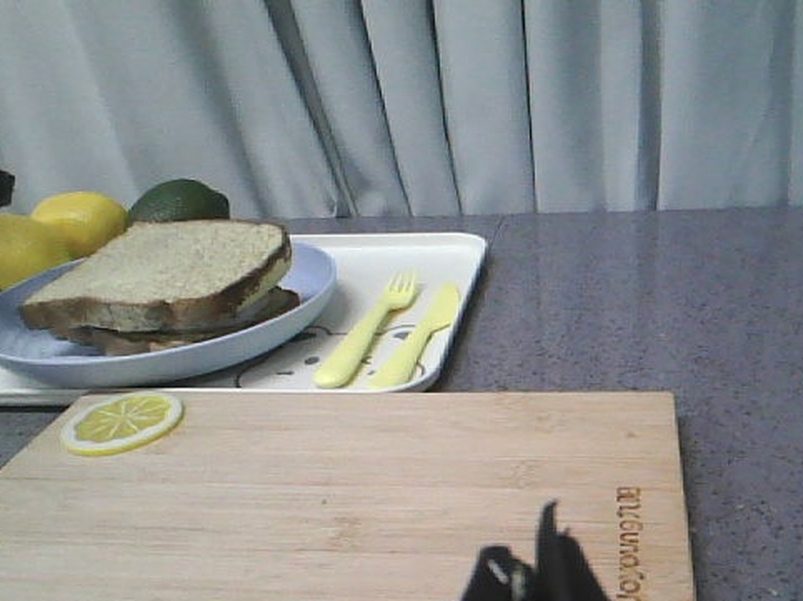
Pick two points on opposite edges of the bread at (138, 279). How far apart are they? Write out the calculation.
Physical size ≈ 14.3 cm
Edge pixels: (49, 284), (287, 271)
Apparent size = √((287 − 49)² + (284 − 271)²) = 238 px
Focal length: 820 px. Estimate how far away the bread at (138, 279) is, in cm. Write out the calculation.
Depth = focal length × physical size ÷ apparent size = 820 × 14.3 ÷ 238 = 49.3 cm
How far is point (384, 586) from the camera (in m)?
0.317
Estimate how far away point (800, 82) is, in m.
0.699
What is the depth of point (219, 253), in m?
0.523
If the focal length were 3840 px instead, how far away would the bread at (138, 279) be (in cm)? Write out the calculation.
Depth = focal length × physical size ÷ apparent size = 3840 × 14.3 ÷ 238 = 230.7 cm
